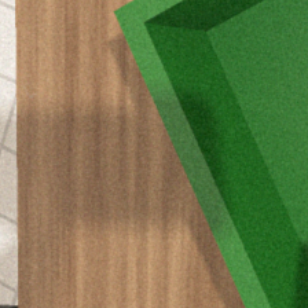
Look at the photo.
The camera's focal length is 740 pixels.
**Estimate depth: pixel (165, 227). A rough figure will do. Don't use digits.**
nine inches

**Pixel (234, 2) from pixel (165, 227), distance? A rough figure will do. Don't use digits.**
three inches

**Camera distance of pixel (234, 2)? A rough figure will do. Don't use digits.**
seven inches

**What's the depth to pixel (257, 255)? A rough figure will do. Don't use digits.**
seven inches

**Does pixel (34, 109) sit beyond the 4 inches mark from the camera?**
yes

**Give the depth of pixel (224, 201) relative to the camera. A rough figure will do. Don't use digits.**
seven inches

